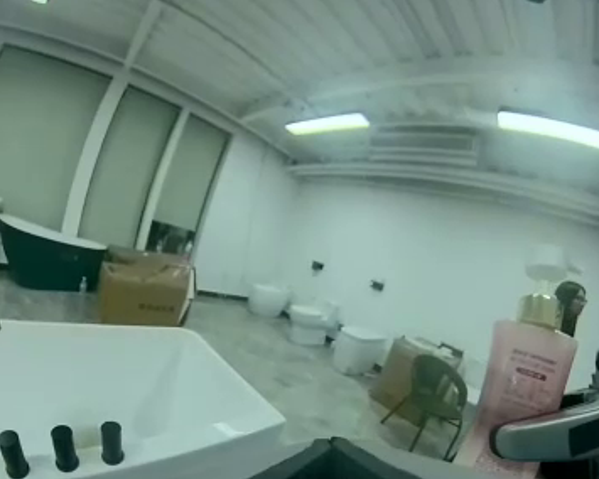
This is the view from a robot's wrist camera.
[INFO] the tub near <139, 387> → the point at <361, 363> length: 239 cm
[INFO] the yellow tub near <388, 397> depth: can't see any yellow tub
